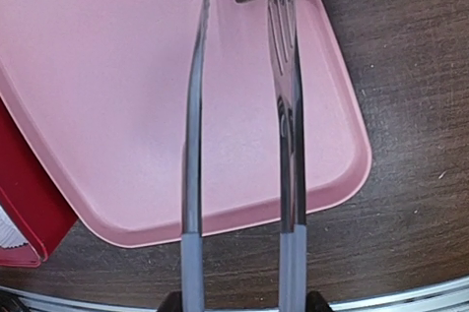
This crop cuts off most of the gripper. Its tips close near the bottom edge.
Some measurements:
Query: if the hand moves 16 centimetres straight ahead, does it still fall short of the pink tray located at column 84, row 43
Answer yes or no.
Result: no
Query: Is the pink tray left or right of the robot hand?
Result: left
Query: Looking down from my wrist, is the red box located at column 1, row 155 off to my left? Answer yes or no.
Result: yes
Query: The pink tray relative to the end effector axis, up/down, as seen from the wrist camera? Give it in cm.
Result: up 5.9
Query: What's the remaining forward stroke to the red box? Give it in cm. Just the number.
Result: 11.1
